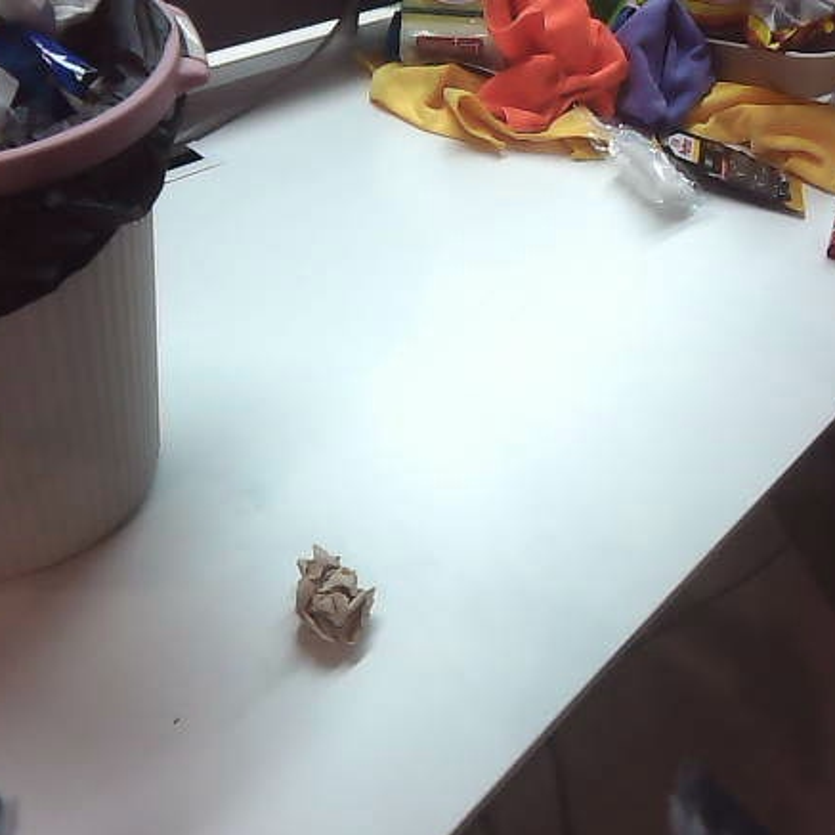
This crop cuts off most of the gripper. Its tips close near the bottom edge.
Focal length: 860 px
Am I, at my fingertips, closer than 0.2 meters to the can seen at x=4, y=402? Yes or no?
no

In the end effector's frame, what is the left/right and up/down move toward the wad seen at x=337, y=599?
0.038 meters to the left, 0.213 meters down

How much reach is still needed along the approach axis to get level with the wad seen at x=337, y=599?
0.309 meters

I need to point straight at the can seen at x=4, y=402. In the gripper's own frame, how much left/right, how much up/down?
0.173 meters to the left, 0.082 meters down

